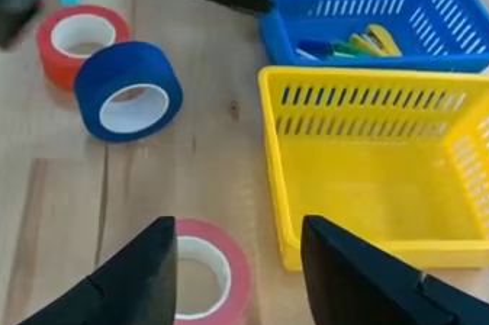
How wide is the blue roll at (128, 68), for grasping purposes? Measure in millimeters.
57 millimeters
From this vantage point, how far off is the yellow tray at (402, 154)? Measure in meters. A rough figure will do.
0.31 meters
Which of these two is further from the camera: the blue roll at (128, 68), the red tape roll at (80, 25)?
the red tape roll
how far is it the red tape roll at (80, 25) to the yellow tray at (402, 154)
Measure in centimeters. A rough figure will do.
24 centimeters
